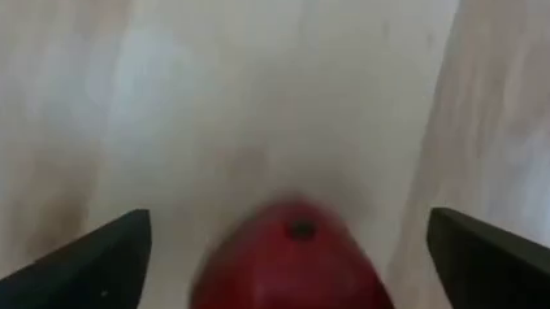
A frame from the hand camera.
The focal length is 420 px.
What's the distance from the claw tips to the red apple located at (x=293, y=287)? 0.025 m
